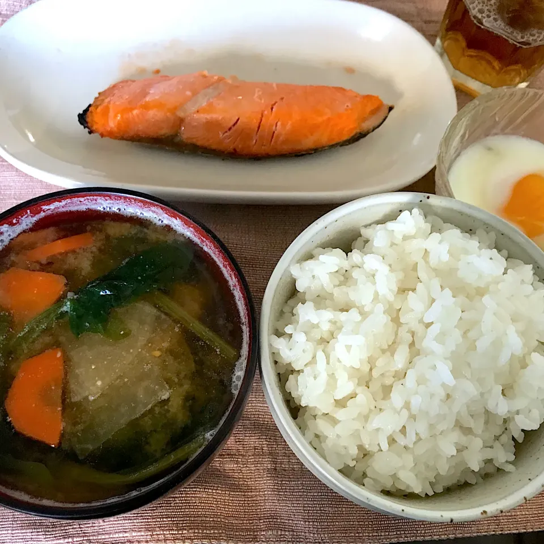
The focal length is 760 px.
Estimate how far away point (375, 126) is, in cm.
37.7
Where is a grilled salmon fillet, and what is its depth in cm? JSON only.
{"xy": [232, 114], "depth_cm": 36.8}
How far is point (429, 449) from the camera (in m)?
0.282
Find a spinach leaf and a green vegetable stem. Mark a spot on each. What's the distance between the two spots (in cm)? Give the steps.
Spinach leaf: pixel (109, 294), depth: about 30.0 cm
Green vegetable stem: pixel (192, 324), depth: about 30.2 cm
Difference across the image: about 3.5 cm
Depth difference = 30.2 - 30.0 = 0.2 cm
Distance = sqrt(difference across the image^2 + depth difference^2) = sqrt(3.5^2 + 0.2^2) = 3.5 cm
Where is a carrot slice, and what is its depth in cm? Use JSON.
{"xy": [38, 398], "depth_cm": 28.6}
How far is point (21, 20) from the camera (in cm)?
38.6
